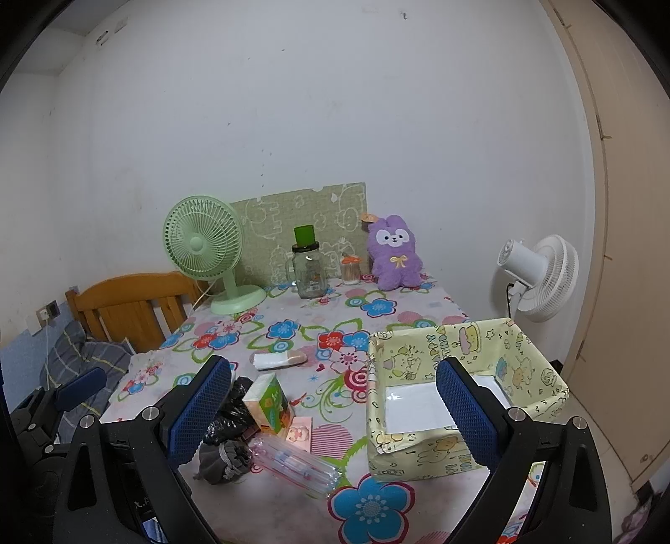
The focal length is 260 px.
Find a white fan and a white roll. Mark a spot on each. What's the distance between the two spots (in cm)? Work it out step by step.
White fan: pixel (539, 276), depth ~ 59.9 cm
White roll: pixel (274, 360), depth ~ 42.1 cm
Gap across the image ~ 74.6 cm
Depth gap = 59.9 - 42.1 = 17.8 cm
Straight-line distance = sqrt(gap across the image**2 + depth gap**2) = sqrt(74.6**2 + 17.8**2) = 76.7 cm
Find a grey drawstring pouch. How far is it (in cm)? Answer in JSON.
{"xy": [222, 458], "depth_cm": 21.9}
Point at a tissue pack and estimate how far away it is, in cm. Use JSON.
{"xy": [270, 401], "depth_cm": 26.6}
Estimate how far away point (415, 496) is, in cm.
18.6
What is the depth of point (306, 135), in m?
0.67
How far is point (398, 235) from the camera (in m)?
0.69
